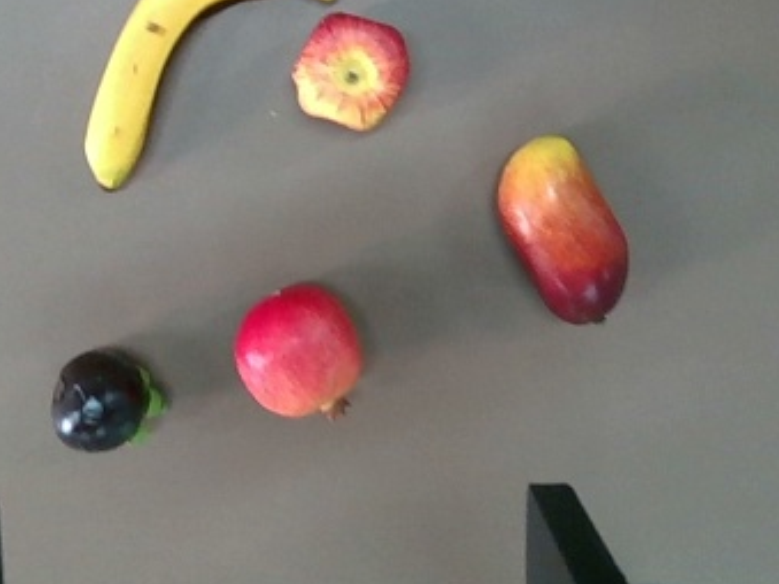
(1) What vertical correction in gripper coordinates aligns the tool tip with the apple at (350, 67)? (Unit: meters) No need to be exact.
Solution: The gripper should go 0.09 meters up.
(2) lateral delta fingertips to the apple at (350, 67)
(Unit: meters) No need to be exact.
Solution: Roughly 0.02 meters right.
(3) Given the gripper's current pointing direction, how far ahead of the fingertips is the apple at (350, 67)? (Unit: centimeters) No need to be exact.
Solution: 35 centimeters along the approach axis.
